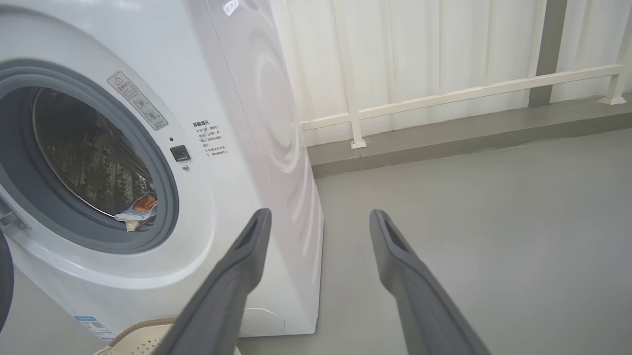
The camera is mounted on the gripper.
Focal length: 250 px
please estimate depth for the white railing located at (445,95)
Give it in millimeters. Number only.
1191
please estimate depth for the surface at (346,131)
Give it in millimeters. Number only.
1360
i need the depth for the surface at (182,211)
Give it in millimeters. Number only.
409
depth of the surface at (474,185)
Give it in millimeters. Number only.
900
Taking the surface at (179,16) as the closer one, how much farther is the surface at (99,298), in millimeters? Number only.
257
How far into the scene is the surface at (330,174), counting from the camera, in millimeters? Number only.
1248
Estimate how far from the lens the surface at (382,88) is. Give it in millimeters. Number only.
1226
